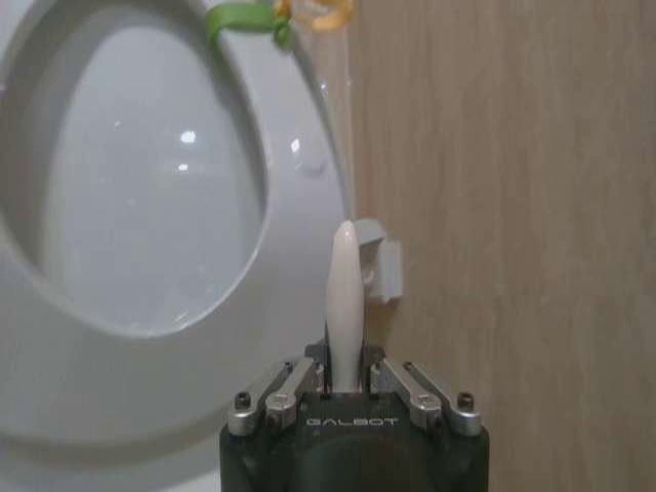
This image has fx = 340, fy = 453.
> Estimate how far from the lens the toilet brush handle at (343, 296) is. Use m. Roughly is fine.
0.18 m
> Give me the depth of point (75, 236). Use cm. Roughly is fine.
30 cm
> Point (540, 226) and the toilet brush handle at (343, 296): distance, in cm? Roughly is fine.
43 cm
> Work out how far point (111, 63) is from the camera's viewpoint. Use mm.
346 mm
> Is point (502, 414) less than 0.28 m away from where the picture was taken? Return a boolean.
false
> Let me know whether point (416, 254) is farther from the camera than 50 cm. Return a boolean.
true
